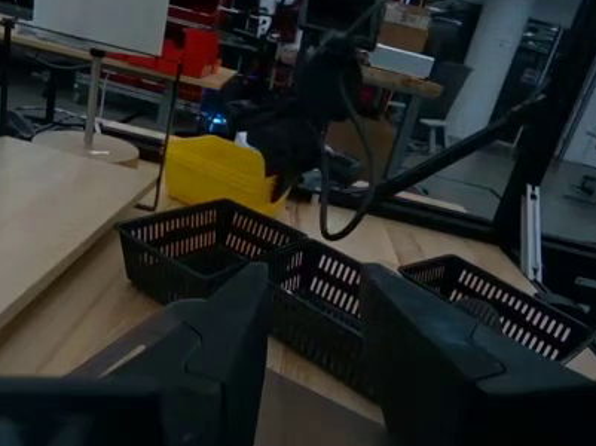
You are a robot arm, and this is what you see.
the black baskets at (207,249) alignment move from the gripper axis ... Left: 9 centimeters, down: 17 centimeters
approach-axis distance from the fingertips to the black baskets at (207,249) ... 39 centimeters
